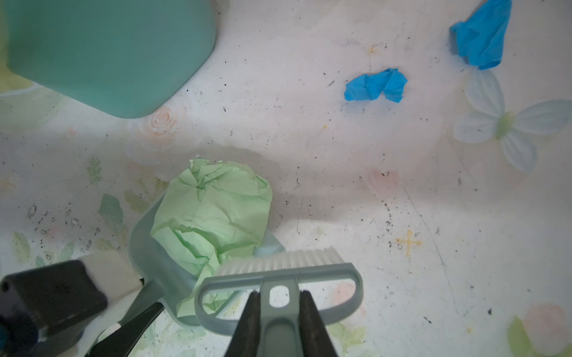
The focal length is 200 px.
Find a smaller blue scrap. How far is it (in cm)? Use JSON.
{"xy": [376, 85], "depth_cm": 22.3}
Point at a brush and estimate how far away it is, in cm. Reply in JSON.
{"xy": [279, 274], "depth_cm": 9.5}
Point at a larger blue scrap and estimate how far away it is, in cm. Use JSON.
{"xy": [480, 33], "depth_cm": 21.8}
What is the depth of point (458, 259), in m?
0.207
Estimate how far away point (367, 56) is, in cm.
23.8
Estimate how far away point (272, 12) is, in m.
0.257
